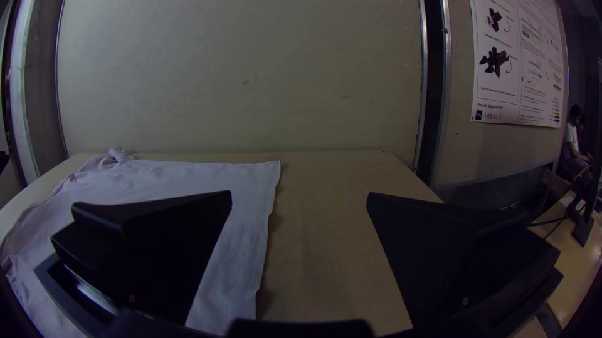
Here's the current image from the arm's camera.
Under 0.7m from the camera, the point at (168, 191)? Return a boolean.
true

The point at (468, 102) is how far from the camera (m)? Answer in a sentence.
Seen from the camera, the point at (468, 102) lies at a depth of 0.532m.

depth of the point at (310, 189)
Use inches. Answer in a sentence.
In this image, the depth of the point at (310, 189) is roughly 15.0in.

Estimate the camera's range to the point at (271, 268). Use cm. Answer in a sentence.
Measured from the camera, the point at (271, 268) is 21.2cm away.

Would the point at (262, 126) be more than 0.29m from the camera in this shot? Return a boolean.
true

